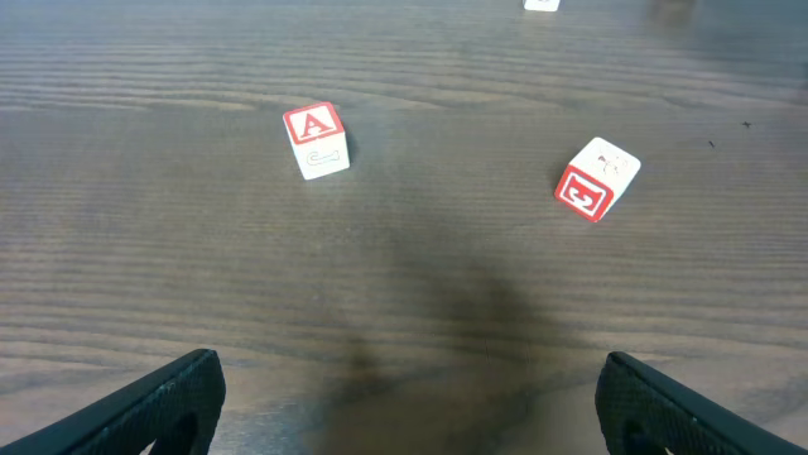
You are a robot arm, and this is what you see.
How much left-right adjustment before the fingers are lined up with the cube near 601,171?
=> Right 0.106 meters.
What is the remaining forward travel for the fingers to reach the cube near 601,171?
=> 0.141 meters.
